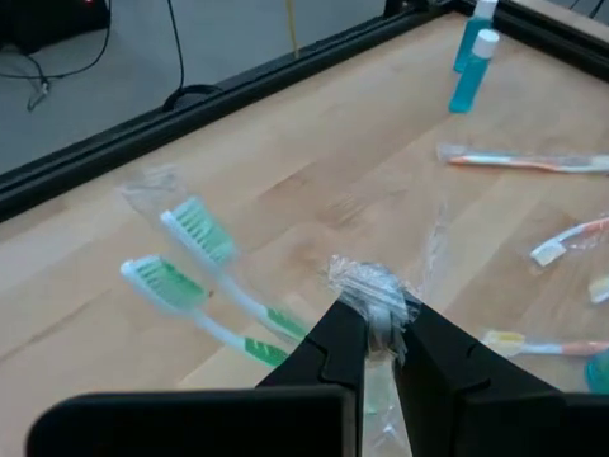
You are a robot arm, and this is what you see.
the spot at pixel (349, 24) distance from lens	248.0cm
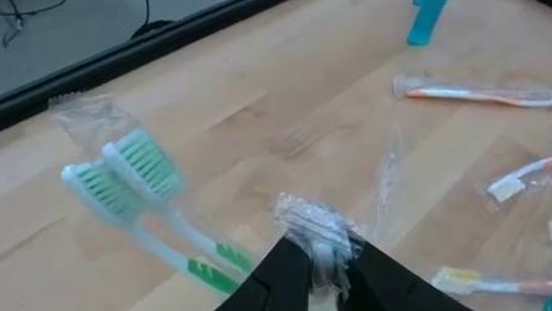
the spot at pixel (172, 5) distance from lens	211.2cm
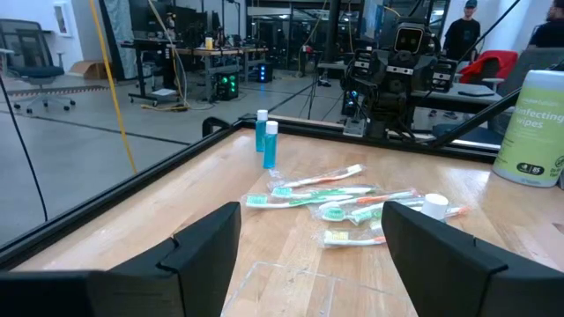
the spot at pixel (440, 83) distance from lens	53.1cm
